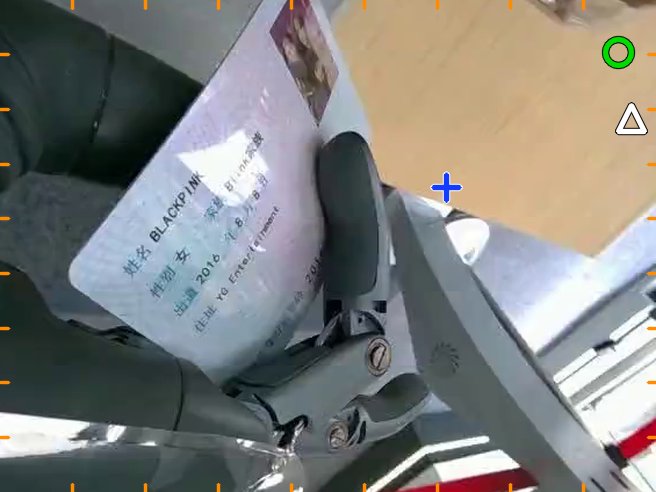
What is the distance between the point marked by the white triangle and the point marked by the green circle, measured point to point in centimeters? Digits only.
8.7

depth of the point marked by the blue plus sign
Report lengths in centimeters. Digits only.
36.8

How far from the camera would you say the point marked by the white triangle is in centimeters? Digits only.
39.6

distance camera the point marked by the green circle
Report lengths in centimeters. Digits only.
33.0

